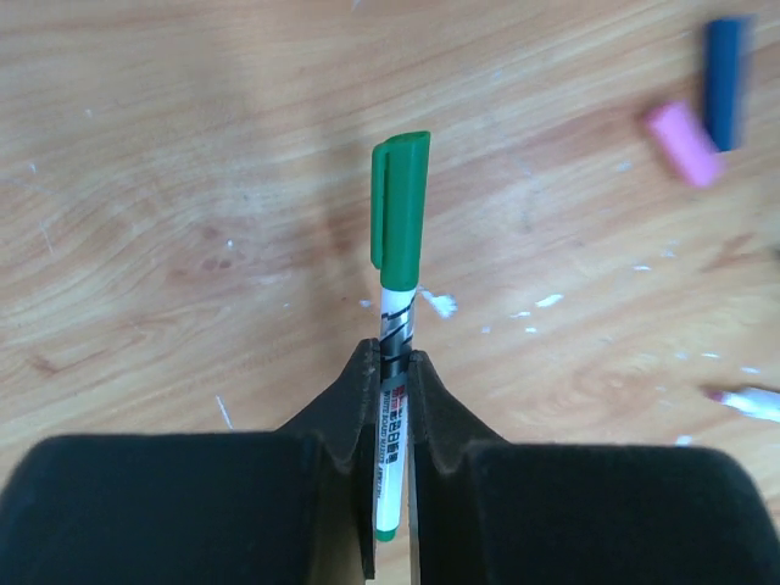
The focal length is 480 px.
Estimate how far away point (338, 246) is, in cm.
16.7
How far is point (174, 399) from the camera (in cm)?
17.8
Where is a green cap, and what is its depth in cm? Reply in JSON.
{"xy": [399, 159], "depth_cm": 11.4}
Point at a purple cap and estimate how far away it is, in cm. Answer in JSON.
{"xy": [689, 149], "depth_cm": 15.9}
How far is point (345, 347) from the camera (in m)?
0.180
